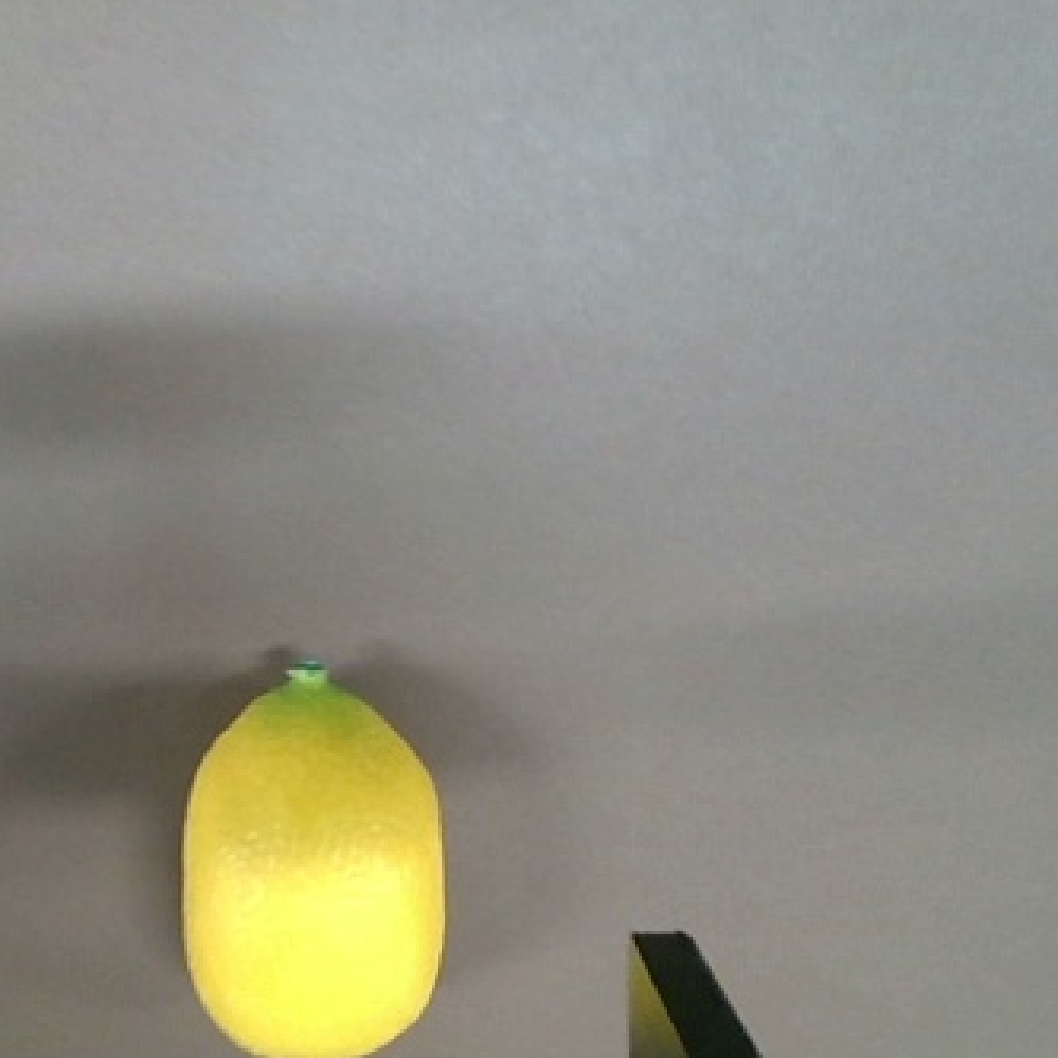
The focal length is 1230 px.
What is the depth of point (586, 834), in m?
0.307
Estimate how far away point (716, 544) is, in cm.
29.4
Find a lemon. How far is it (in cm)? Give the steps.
Location: (312, 846)
Edges: (185, 864), (440, 864)
Size in the image = 440 − 185 = 255 px
Physical size ≈ 5.2 cm
Depth = focal length × physical size ÷ size in the image = 1230 × 5.2 ÷ 255 = 25.1 cm
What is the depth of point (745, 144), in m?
0.276
